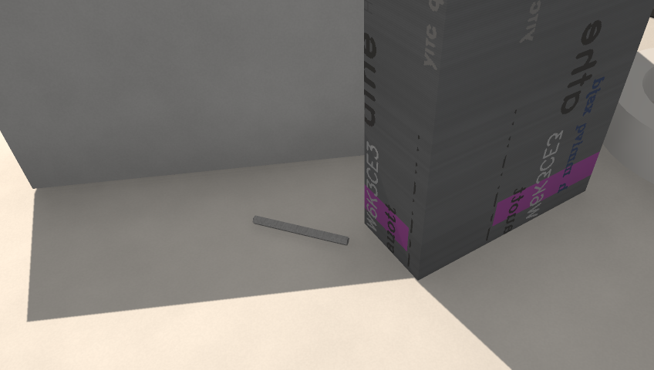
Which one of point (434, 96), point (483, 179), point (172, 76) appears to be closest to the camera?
point (434, 96)

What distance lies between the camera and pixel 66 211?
0.780 ft

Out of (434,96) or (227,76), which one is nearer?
(434,96)

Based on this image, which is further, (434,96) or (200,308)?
(200,308)

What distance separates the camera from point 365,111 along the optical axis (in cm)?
18.4

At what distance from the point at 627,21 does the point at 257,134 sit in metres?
0.15

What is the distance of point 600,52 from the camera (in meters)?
0.17

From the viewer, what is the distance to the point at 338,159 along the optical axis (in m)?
0.26

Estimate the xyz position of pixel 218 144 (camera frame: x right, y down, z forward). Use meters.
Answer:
(-0.051, -0.019, 0.243)

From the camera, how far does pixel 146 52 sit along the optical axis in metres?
0.21

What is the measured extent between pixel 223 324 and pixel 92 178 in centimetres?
10.9

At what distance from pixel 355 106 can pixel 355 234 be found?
0.195 feet

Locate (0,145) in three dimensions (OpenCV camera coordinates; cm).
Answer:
(-17.6, -2.1, 28.1)

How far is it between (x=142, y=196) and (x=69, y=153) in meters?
0.04

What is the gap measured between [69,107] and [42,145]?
0.03m

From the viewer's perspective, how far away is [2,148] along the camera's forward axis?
0.914 feet

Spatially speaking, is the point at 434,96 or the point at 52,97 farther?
the point at 52,97

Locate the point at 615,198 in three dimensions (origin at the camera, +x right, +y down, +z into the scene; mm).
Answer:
(126, 6, 227)

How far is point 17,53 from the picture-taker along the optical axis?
205 millimetres

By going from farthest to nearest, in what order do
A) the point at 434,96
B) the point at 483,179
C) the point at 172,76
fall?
1. the point at 172,76
2. the point at 483,179
3. the point at 434,96

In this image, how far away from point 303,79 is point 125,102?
0.254ft

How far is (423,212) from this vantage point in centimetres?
17.5

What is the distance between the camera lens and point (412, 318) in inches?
7.31
